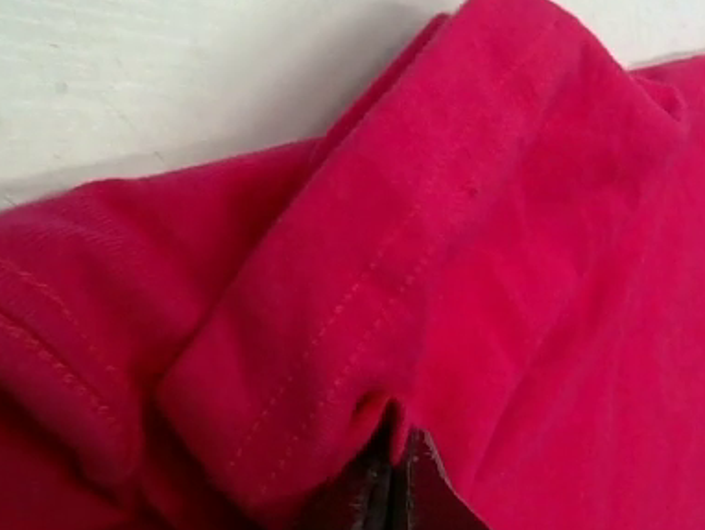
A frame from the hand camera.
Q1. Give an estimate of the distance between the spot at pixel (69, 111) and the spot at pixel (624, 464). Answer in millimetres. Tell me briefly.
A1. approx 193 millimeters

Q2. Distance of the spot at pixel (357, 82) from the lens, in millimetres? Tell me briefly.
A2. Close to 163 millimeters.

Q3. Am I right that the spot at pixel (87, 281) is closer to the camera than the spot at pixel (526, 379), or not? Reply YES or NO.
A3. YES

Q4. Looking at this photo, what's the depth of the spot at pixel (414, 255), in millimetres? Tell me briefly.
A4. 133 millimeters, roughly.

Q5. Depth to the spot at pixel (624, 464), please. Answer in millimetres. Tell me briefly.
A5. It's 226 millimeters away.

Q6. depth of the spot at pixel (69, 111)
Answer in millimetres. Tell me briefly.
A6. Maybe 121 millimeters.

